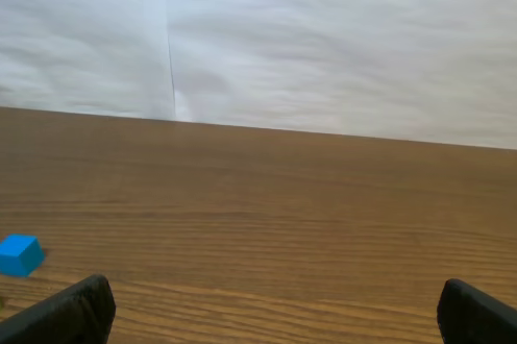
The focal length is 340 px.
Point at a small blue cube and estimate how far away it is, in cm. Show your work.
Position in the image: (17, 254)
Opposite edges: (5, 240), (32, 270)
Size in the image = √((32 − 5)² + (270 − 240)²) = 40 px
True size ≈ 3.8 cm
Distance = focal length × true size / size in the image = 340 × 3.8 / 40 = 32.3 cm
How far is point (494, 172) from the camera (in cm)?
53.5
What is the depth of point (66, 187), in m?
0.44
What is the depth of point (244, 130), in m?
0.62
